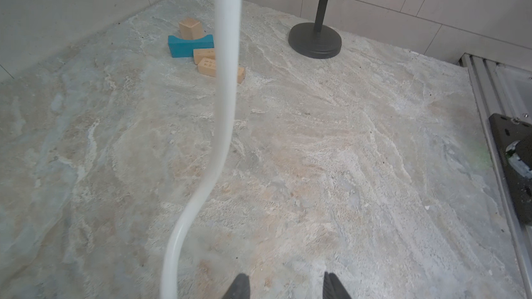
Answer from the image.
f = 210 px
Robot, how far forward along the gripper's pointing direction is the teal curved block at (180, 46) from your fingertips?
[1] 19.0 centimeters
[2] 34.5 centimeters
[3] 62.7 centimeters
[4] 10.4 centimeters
2
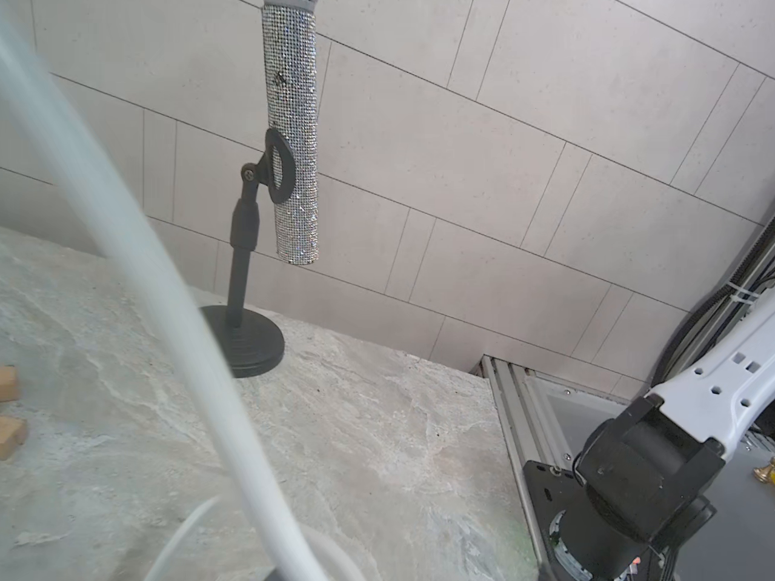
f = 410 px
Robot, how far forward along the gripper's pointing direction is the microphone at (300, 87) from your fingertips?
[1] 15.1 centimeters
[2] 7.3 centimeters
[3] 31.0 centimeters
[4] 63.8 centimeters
3
